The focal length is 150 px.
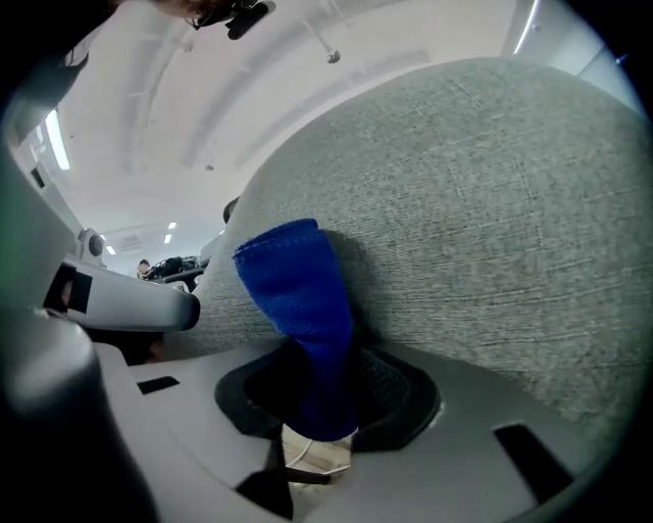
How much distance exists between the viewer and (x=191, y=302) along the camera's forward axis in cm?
7.3

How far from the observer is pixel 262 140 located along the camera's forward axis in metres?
3.002

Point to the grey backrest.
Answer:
[489,234]

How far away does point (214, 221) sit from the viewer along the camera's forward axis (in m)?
4.248

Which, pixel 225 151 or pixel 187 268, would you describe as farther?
pixel 225 151

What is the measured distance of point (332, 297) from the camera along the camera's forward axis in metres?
0.091

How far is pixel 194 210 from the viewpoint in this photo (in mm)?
3441

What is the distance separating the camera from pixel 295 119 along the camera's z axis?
8.834 feet

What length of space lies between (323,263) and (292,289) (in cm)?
2.5

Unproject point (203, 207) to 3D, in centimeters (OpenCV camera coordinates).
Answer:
(-360.7, -153.4, 359.2)

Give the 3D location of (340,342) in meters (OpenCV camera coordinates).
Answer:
(0.007, 0.051, 0.089)

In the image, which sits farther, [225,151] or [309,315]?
[225,151]

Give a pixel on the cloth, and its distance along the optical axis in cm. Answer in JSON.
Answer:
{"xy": [300, 306], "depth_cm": 9.1}

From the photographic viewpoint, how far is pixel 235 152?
2953 mm

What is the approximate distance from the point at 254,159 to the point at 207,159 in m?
1.228

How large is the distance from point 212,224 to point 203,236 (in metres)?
0.644

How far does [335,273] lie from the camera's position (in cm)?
9.4

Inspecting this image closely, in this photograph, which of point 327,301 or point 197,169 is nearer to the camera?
point 327,301

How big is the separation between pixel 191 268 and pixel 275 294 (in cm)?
123.6
